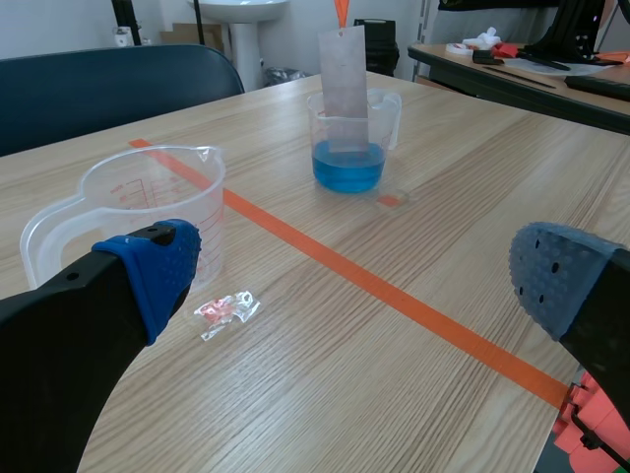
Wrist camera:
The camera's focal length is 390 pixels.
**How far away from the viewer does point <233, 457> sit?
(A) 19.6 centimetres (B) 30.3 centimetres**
A

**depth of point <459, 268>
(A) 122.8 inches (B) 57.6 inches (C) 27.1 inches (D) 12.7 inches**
D

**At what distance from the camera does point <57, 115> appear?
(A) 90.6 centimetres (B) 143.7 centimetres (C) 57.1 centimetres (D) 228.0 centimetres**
C

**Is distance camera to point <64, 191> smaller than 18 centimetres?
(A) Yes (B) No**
B

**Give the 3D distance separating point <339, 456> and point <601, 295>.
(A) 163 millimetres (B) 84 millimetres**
A

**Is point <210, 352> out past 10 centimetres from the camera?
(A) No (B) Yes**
B

